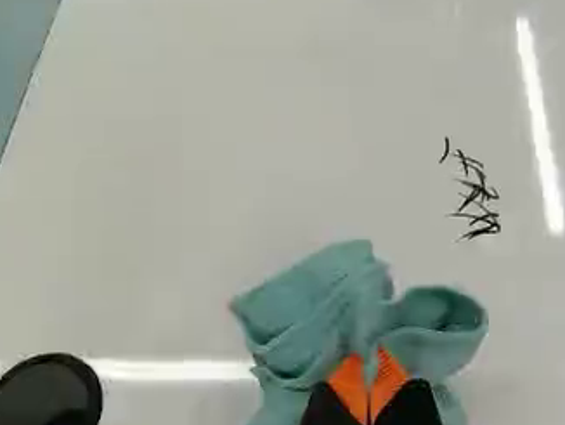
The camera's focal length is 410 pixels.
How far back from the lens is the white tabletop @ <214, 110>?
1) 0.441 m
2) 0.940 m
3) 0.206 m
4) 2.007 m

1) 0.441 m

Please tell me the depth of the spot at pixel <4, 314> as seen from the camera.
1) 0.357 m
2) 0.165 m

1) 0.357 m

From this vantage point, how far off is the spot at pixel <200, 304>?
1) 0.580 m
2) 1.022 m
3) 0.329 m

3) 0.329 m

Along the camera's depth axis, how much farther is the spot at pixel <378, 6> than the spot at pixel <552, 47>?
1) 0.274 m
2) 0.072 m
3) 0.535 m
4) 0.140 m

2) 0.072 m

